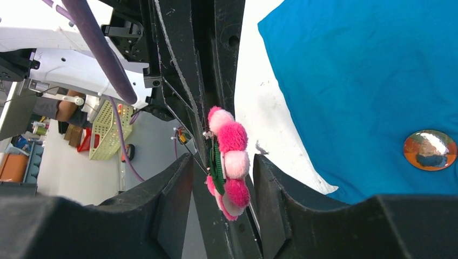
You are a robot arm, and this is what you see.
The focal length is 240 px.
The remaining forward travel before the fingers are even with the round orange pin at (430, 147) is 0.061 metres.
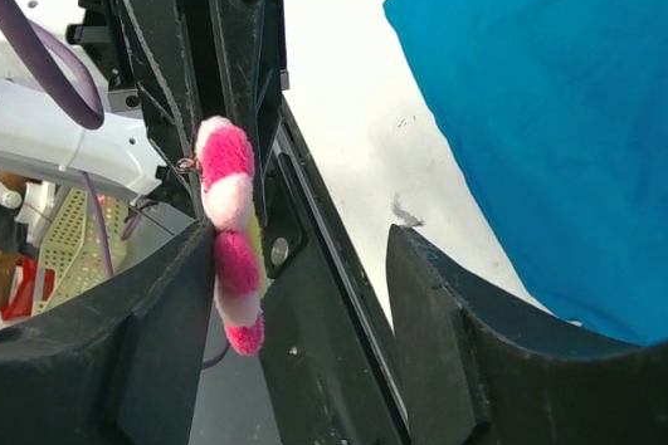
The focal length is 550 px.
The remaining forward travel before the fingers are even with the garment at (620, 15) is 0.224 metres.
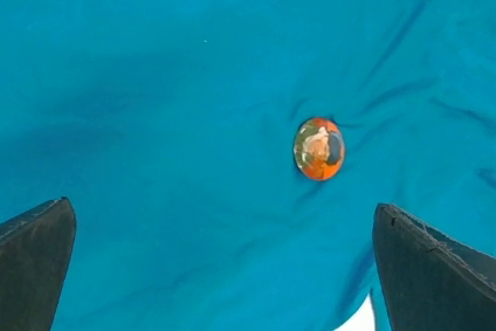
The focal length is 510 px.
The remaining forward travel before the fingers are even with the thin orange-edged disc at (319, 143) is 0.150 metres.
